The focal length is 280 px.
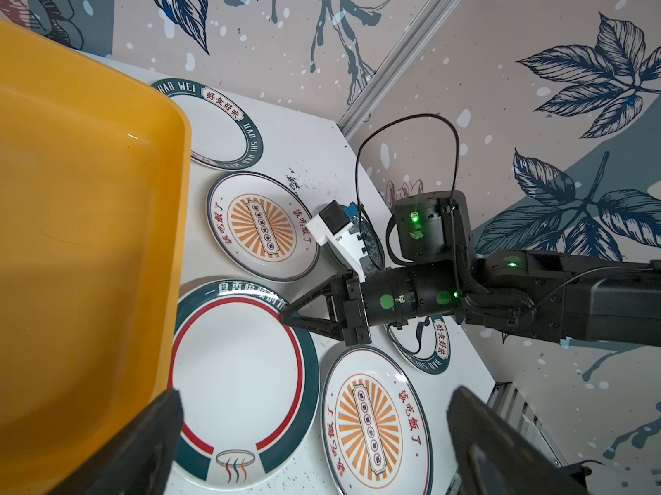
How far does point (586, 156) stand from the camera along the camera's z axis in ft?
1.668

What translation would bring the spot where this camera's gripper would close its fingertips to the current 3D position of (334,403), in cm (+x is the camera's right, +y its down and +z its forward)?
(1.0, 12.6, 24.6)

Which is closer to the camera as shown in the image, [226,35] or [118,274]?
[118,274]

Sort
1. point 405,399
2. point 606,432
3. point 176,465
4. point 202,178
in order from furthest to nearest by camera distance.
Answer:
point 606,432
point 405,399
point 202,178
point 176,465

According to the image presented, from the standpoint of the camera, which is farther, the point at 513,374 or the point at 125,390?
the point at 513,374

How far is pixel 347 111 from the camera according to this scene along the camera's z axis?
79.0 cm

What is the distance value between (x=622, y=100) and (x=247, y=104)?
0.643m

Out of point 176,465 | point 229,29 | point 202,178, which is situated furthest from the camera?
point 229,29

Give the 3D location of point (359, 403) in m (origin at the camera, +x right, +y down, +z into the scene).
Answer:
(0.035, 0.188, 0.367)

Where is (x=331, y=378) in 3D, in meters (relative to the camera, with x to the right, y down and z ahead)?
(0.000, 0.151, 0.347)

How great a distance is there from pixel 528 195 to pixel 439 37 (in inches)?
15.09

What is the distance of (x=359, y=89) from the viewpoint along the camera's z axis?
0.746 meters

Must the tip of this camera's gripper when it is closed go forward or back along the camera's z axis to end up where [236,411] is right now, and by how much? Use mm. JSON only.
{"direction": "forward", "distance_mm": 176}

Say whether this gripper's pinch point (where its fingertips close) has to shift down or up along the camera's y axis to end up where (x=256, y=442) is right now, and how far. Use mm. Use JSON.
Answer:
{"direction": "down", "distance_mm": 127}

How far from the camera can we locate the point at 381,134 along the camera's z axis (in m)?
0.767

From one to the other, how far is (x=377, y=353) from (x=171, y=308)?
0.295 meters

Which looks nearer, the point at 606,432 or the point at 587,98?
the point at 587,98

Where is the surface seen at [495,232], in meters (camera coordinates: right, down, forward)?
(0.350, -0.030, 0.619)

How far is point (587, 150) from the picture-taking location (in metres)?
0.506

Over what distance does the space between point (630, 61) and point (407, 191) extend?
1.351ft

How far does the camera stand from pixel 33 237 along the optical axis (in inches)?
8.81

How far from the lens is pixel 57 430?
0.188 metres

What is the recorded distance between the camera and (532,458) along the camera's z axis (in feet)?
0.223

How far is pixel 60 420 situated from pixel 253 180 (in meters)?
0.333

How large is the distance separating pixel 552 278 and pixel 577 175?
410 mm

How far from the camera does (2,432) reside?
0.173m

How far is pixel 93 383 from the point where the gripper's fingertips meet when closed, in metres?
0.221
